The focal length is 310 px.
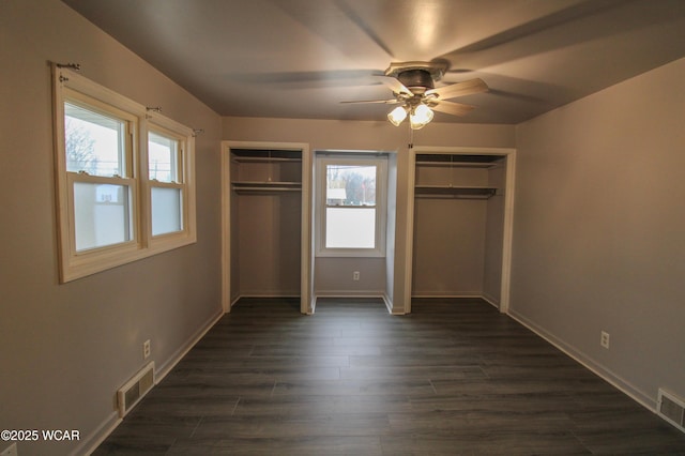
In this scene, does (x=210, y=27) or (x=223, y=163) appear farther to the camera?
(x=223, y=163)

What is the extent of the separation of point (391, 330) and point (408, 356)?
603mm

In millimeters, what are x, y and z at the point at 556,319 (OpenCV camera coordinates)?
(2161, 926, 3125)

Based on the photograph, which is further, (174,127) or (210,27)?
(174,127)

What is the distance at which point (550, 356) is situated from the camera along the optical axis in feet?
9.46

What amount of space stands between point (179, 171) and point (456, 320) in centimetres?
346

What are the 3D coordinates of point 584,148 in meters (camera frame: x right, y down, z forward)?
(2.18, -0.72, 2.78)

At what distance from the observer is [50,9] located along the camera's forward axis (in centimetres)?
147

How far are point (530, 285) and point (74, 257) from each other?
410 centimetres

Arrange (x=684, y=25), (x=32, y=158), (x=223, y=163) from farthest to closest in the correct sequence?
(x=223, y=163)
(x=684, y=25)
(x=32, y=158)

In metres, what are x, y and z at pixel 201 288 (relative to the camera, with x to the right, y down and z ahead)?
(-1.48, 0.64, 3.25)

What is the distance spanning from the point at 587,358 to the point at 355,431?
2.22m

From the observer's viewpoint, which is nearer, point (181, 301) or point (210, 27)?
point (210, 27)

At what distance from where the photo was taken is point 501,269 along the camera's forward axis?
4.07 metres

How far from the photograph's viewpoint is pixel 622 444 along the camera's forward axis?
1.85m

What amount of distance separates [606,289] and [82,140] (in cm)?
386

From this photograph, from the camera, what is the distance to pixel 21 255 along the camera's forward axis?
1.34 metres

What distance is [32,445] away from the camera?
1395 millimetres

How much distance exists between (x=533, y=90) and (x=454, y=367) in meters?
2.49

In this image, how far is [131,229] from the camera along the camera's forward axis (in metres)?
2.14

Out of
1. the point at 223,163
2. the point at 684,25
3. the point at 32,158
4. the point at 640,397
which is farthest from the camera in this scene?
the point at 223,163

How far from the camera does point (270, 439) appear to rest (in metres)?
1.85

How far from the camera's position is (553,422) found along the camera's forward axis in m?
2.02
